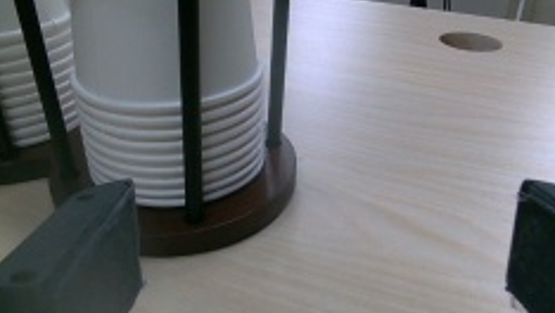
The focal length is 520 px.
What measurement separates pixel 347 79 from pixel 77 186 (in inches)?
7.78

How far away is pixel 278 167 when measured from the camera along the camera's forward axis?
0.748ft

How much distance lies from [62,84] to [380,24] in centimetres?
29.8

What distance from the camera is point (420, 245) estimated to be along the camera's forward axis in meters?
0.202

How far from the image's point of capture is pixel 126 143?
18.6 centimetres

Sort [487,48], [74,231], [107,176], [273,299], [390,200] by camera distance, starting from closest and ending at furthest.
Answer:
[74,231]
[273,299]
[107,176]
[390,200]
[487,48]

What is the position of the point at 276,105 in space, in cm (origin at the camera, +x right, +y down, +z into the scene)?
(-0.1, -2.3, 23.5)

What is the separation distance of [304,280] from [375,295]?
0.026m

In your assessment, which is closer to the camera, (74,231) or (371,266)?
(74,231)

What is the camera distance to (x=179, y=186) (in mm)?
194

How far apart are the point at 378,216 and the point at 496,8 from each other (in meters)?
1.457

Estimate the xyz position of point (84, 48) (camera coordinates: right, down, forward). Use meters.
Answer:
(-0.067, -0.038, 0.181)

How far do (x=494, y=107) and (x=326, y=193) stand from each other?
143 millimetres

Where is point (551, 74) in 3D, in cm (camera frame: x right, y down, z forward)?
(19.3, -5.7, 36.3)

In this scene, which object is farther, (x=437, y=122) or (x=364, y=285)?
(x=437, y=122)

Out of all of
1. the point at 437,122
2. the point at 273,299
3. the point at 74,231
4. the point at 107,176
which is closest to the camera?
the point at 74,231

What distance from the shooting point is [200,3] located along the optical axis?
6.67 inches

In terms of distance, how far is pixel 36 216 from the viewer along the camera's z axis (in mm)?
213

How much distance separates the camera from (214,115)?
18.7 centimetres

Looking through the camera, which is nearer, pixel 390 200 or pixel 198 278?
pixel 198 278

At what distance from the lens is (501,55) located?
0.393 meters

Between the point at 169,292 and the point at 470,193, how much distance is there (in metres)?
0.140

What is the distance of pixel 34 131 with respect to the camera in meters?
0.240
